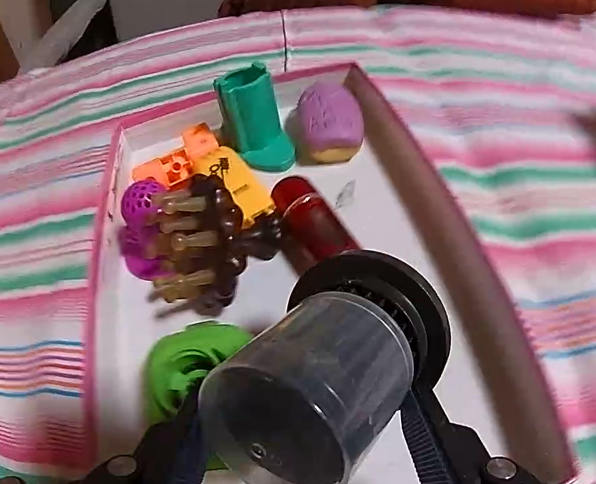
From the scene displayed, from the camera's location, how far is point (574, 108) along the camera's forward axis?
30.2 centimetres

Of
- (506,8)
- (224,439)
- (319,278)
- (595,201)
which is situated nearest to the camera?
(224,439)

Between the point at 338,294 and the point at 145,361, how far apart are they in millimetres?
129

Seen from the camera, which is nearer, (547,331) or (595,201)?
(547,331)

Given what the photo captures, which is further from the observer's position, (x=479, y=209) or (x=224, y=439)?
(x=479, y=209)

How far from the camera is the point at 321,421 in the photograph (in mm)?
81

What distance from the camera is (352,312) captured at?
0.338ft

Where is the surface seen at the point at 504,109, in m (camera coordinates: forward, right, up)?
(0.295, 0.168, 0.113)

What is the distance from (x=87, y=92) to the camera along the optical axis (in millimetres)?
380

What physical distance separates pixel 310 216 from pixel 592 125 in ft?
0.936

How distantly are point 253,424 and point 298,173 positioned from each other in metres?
0.194

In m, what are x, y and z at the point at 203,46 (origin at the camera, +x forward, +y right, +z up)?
(0.400, -0.103, 0.214)

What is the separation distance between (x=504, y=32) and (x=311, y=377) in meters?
0.483

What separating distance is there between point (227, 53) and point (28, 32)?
1.199 m

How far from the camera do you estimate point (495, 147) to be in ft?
0.881

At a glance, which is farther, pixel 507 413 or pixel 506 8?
pixel 506 8

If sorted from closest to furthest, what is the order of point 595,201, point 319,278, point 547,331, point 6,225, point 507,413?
point 319,278 → point 507,413 → point 547,331 → point 595,201 → point 6,225

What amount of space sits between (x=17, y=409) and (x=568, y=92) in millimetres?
511

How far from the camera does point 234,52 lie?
37.9 centimetres

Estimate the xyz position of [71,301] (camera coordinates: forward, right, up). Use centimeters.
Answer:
(22.3, -14.0, -3.4)

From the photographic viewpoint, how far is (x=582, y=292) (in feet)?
0.628

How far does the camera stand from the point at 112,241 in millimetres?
231

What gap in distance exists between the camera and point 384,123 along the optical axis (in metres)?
0.257
